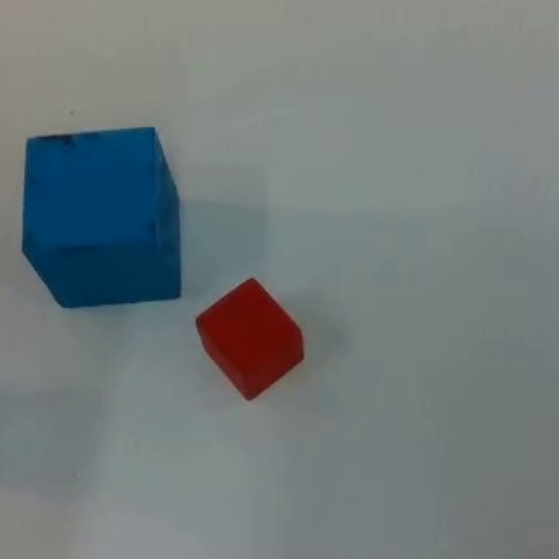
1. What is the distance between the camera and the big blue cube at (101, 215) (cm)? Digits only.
35.9
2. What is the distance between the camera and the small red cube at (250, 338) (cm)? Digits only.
36.2
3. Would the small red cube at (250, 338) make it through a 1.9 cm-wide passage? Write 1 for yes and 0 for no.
0
